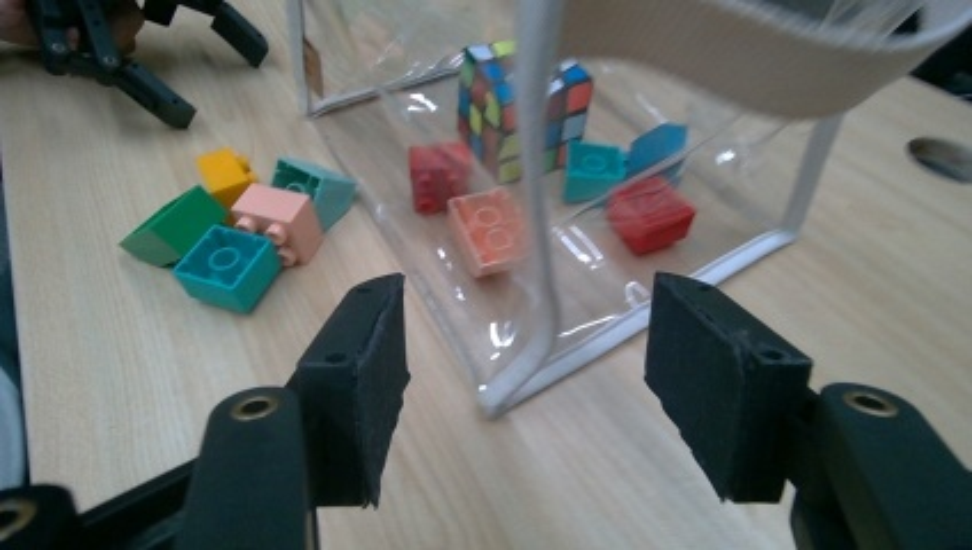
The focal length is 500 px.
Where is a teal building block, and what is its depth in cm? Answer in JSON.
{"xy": [228, 269], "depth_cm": 22.5}
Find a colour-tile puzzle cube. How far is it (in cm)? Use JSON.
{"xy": [487, 113], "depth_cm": 27.4}
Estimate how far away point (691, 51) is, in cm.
10.1
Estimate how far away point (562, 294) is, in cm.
24.8
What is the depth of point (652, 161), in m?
0.275
